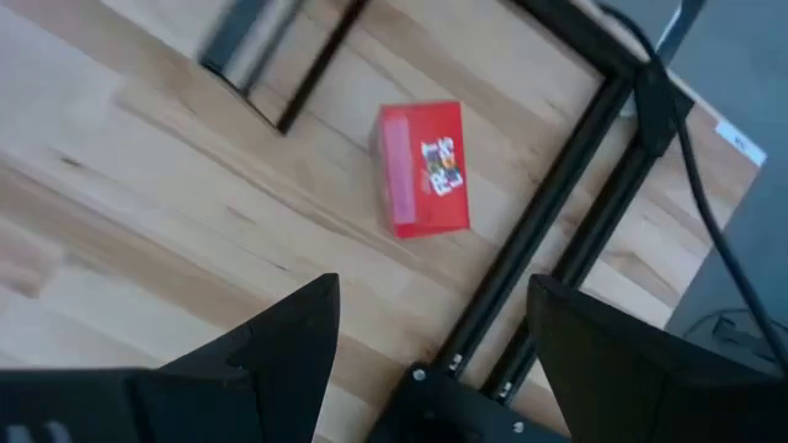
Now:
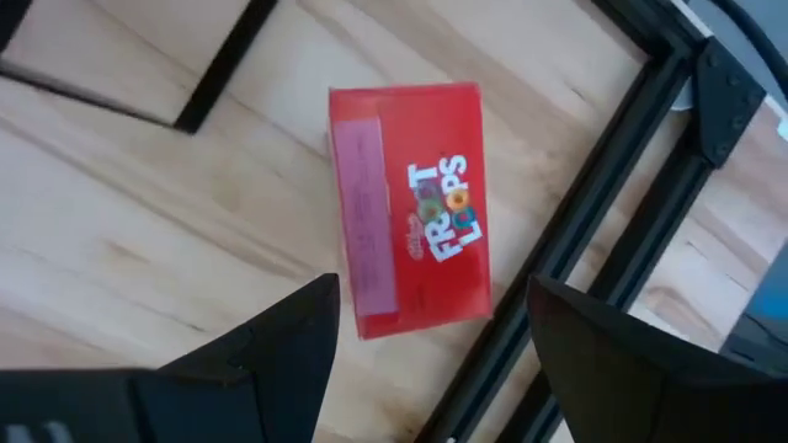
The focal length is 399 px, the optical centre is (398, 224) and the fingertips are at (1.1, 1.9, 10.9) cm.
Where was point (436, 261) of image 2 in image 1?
[437, 195]
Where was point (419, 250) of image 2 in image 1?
[428, 188]
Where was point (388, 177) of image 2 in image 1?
[411, 150]
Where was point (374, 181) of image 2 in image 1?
[404, 153]
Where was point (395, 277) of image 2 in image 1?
[415, 203]
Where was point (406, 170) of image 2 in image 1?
[421, 146]
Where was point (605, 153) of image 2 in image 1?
[571, 148]
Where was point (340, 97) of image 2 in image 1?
[386, 109]
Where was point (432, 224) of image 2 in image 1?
[435, 175]
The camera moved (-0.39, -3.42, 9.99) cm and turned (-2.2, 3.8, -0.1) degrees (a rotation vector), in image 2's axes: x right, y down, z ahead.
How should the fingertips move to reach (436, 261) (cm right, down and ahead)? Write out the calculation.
In image 1: (437, 195)
Lens distortion: small
Corrected for the turn = (437, 195) rotated by (2.2, -3.8, 0.1) degrees = (411, 180)
Disparity in y = 180 - 261 = -81 px
Pixels from centre = 180 - 224 = -44 px
Depth = (focal length * move down - pixels from centre * move ahead) / disparity = (399 * (-3.42) - (-44) * 9.99) / (-81) = (-1364.58 - (-439.56)) / (-81) = -925.02 / (-81) = 11.4 cm
Right of the camera = (x - centre x) * depth / focal length = (436 - 398) * 11.4 / 399 = 1.1 cm
Down from the camera = (y - centre y) * depth / focal length = (261 - 224) * 11.4 / 399 = 1.1 cm
Offset = (right, down, depth) - fingertips = (1.1, 1.1, 11.4) - (1.1, 1.9, 10.9) = (0.0, -0.8, 0.5) cm
Would closing now pinch that exact spot? maybe
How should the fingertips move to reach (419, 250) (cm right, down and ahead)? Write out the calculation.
In image 1: (428, 188)
Lens distortion: small
Corrected for the turn = (428, 188) rotated by (2.2, -3.8, 0.1) degrees = (402, 173)
Disparity in y = 173 - 250 = -77 px
Pixels from centre = 173 - 224 = -51 px
Depth = (focal length * move down - pixels from centre * move ahead) / disparity = (399 * (-3.42) - (-51) * 9.99) / (-77) = (-1364.58 - (-509.49)) / (-77) = -855.09 / (-77) = 11.1 cm
Right of the camera = (x - centre x) * depth / focal length = (419 - 398) * 11.1 / 399 = 0.6 cm
Down from the camera = (y - centre y) * depth / focal length = (250 - 224) * 11.1 / 399 = 0.7 cm
Offset = (right, down, depth) - fingertips = (0.6, 0.7, 11.1) - (1.1, 1.9, 10.9) = (-0.5, -1.2, 0.2) cm
Would closing now pinch that exact spot? maybe
